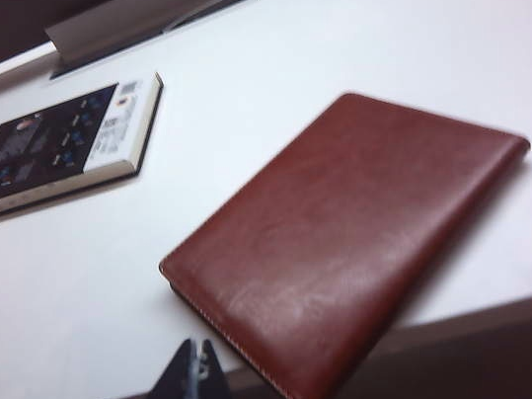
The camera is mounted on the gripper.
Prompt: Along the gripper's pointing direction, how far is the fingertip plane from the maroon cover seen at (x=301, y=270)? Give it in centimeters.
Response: 13.8

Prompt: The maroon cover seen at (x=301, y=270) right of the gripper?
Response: Yes

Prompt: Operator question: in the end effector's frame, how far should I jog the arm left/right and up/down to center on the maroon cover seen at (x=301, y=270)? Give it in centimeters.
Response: right by 4.6, down by 11.5

